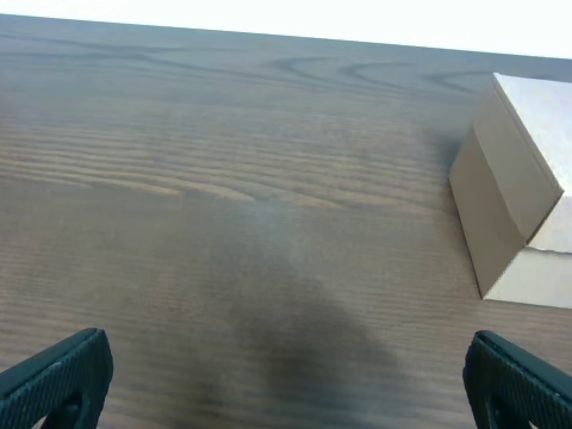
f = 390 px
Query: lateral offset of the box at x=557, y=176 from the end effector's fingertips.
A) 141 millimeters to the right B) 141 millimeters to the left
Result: A) 141 millimeters to the right
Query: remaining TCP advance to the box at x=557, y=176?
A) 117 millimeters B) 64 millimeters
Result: A) 117 millimeters
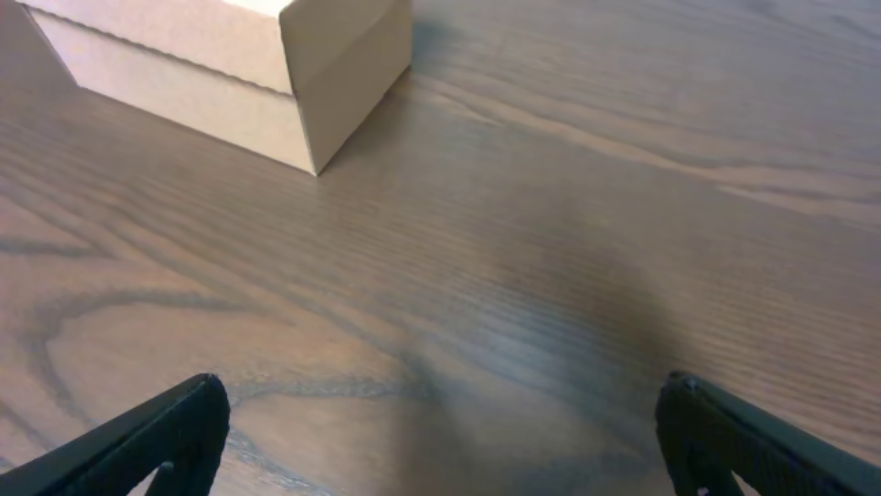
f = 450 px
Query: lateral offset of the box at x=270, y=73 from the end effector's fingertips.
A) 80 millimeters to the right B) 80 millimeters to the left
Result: B) 80 millimeters to the left
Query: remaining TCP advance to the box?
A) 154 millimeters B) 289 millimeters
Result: A) 154 millimeters
